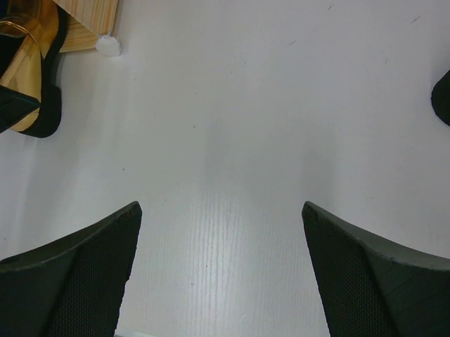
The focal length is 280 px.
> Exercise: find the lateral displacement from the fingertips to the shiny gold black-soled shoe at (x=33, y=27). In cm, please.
Left 27.4 cm.
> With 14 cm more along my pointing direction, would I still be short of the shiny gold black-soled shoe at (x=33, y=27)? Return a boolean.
True
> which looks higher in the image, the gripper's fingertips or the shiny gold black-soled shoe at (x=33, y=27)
The shiny gold black-soled shoe at (x=33, y=27).
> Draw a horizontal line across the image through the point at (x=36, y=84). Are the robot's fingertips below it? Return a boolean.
True.
